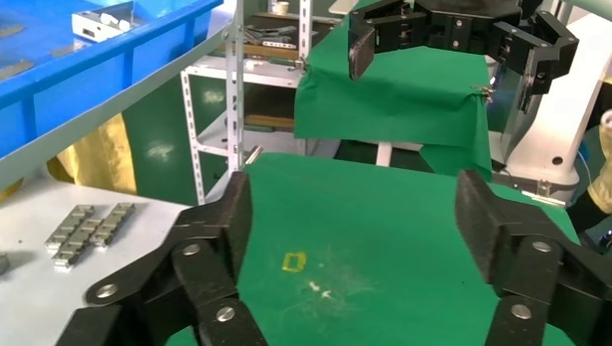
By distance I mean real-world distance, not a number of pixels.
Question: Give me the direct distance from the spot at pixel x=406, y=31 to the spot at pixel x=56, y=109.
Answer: I'd say 26.1 cm.

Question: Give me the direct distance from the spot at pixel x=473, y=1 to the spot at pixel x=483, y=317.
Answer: I'd say 35.7 cm.

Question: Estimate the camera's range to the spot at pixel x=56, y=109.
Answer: 31.3 cm or so.

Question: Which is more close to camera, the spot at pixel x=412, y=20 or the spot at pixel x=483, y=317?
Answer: The spot at pixel x=412, y=20 sits closer.

